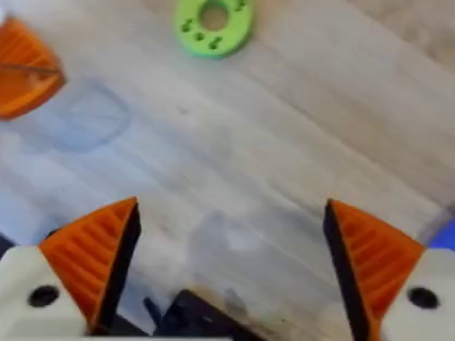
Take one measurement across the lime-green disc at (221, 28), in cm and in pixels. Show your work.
Physical size ≈ 8.6 cm
Opposite edges: (175, 28), (250, 28)
Apparent size = 250 − 175 = 75 px
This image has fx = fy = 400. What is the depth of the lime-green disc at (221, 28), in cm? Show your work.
Depth = focal length × physical size / apparent size = 400 × 8.6 / 75 = 45.9 cm
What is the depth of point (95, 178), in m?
0.48
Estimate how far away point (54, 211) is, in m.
0.48
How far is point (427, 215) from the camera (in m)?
0.47
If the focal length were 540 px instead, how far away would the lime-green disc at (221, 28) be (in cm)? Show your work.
Depth = focal length × physical size / apparent size = 540 × 8.6 / 75 = 61.9 cm
